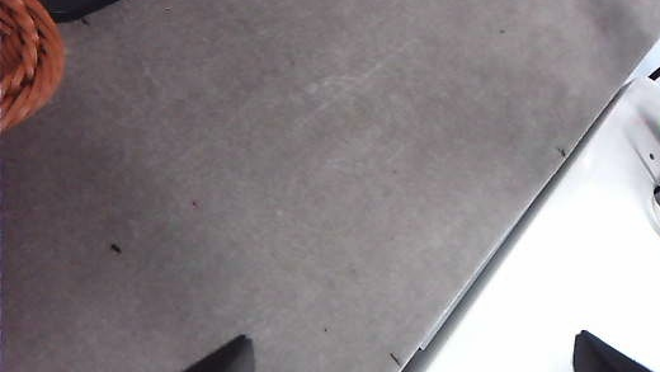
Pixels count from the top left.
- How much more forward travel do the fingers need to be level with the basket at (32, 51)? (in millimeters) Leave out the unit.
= 127
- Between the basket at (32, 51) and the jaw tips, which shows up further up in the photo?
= the basket at (32, 51)
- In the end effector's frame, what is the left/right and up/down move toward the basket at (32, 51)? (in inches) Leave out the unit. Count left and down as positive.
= +5.9, -2.0
